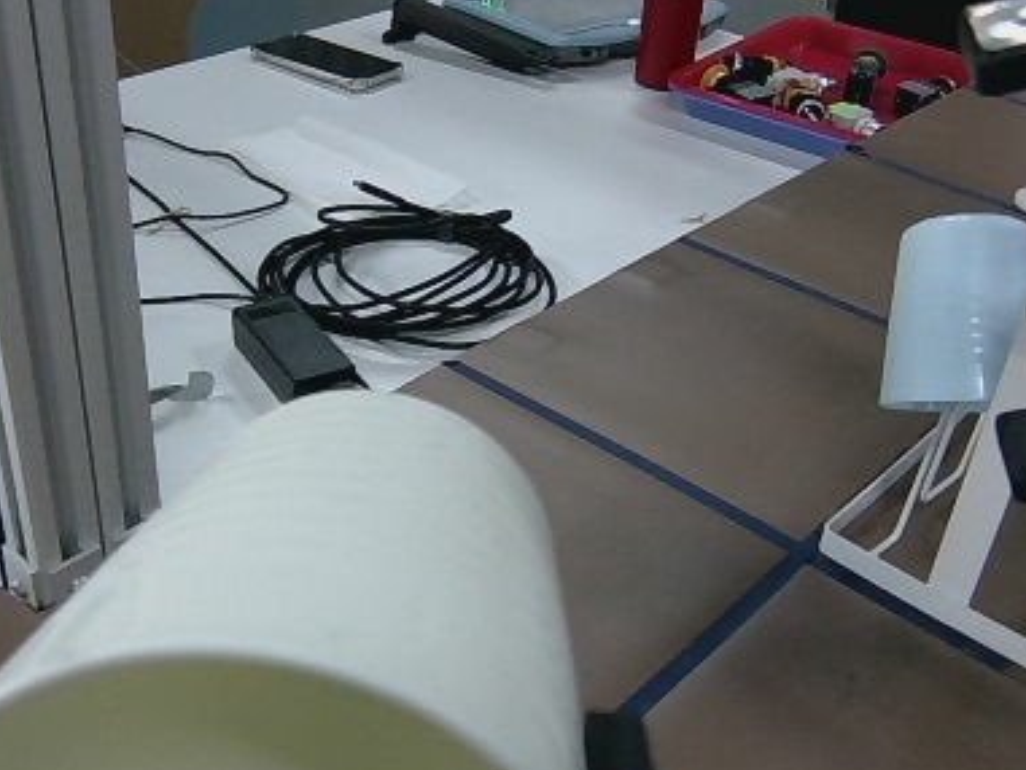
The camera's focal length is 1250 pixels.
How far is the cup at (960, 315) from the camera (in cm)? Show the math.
Physical span ≈ 9.1 cm
Endpoints: (948, 408), (975, 213)
Span in the image = √((975 − 948)² + (408 − 213)²) = 197 px
Depth = focal length × physical span ÷ span in the image = 1250 × 9.1 ÷ 197 = 57.7 cm
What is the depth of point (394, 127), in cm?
122.7
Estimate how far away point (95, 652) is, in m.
0.121
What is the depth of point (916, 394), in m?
0.556
